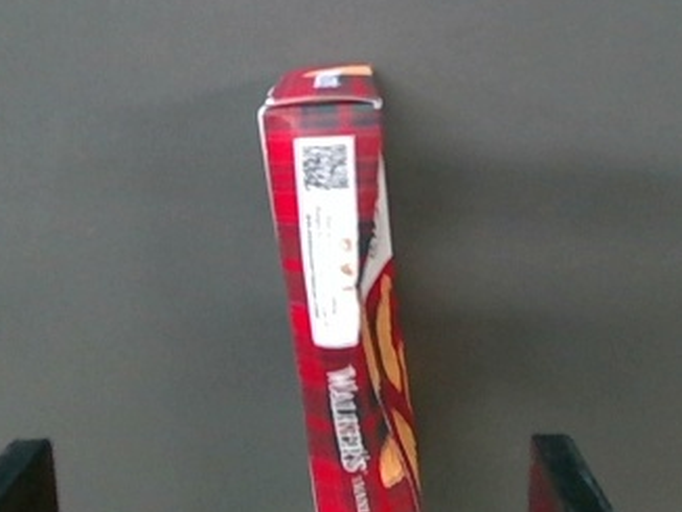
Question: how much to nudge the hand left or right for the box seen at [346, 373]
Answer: 1.3 cm right

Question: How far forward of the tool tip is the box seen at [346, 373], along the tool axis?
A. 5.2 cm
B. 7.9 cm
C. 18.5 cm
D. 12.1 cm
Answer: D.

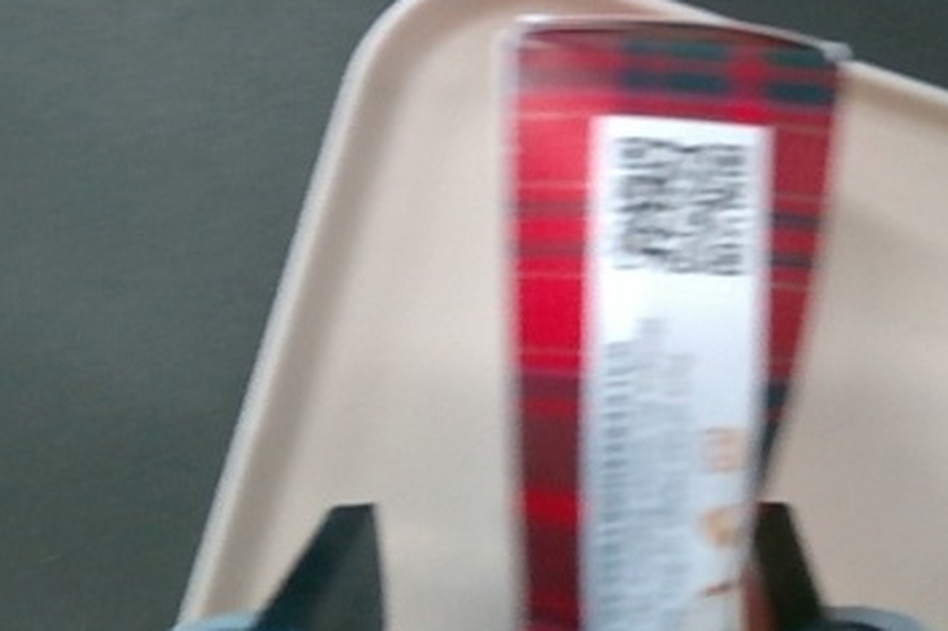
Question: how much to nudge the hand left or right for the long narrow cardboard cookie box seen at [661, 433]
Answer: 1.6 cm right

